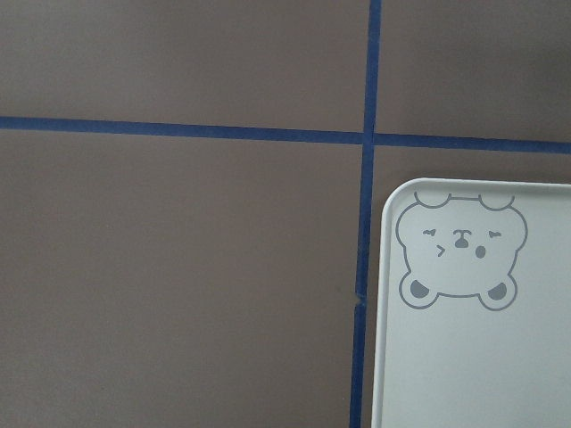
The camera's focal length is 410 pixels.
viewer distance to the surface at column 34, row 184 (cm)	33.8
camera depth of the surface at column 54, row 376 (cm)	34.6
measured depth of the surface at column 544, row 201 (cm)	35.2
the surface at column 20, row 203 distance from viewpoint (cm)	33.8
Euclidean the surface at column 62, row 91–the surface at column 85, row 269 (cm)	14.6
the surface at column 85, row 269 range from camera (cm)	34.3
